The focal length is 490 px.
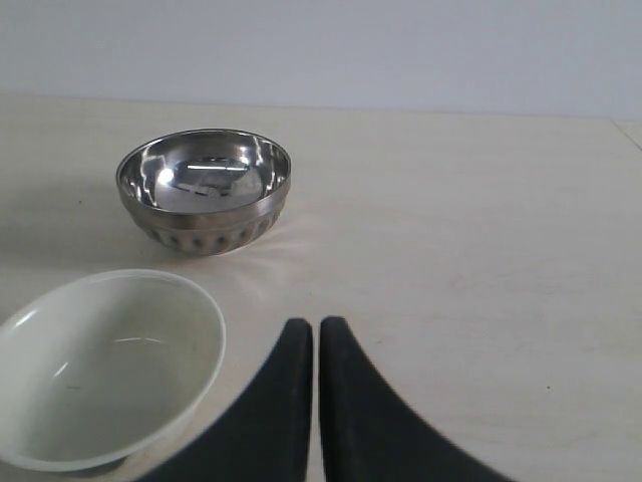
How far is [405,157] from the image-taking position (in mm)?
565

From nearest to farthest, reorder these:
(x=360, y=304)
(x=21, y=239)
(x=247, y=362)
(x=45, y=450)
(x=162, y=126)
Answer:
1. (x=45, y=450)
2. (x=247, y=362)
3. (x=360, y=304)
4. (x=21, y=239)
5. (x=162, y=126)

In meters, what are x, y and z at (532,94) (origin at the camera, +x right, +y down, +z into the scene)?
(0.277, -0.164, 0.650)

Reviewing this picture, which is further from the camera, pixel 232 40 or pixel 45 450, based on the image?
pixel 232 40

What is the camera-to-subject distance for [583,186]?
521mm

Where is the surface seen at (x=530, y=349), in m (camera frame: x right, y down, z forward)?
(0.143, 0.087, 0.338)

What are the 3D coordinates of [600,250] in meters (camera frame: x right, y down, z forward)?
(0.242, 0.025, 0.431)

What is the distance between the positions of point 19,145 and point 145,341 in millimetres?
365

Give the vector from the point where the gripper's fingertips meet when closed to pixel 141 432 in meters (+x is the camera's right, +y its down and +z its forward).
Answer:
(-0.098, 0.085, 0.156)

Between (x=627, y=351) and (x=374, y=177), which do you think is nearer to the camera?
(x=627, y=351)

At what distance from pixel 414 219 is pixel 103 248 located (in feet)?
0.897

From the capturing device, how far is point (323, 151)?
0.570 m

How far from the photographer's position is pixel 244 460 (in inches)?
2.47

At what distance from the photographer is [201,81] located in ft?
2.154

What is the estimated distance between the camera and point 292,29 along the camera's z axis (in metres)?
0.609

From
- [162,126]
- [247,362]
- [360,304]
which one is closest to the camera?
[247,362]

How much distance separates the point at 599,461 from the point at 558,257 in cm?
18.5

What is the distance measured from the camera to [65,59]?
0.645 m

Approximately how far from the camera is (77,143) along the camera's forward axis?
22.30 inches

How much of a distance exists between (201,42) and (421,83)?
286mm

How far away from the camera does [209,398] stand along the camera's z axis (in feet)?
0.984

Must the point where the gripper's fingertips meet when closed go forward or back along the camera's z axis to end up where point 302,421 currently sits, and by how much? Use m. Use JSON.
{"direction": "back", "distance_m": 0.045}

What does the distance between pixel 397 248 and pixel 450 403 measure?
150 mm

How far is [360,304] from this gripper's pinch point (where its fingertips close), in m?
0.251

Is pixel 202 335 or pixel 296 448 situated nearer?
pixel 296 448

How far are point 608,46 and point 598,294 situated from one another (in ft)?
1.230

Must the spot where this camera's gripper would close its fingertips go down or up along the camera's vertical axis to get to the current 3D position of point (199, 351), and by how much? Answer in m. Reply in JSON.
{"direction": "down", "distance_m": 0.047}
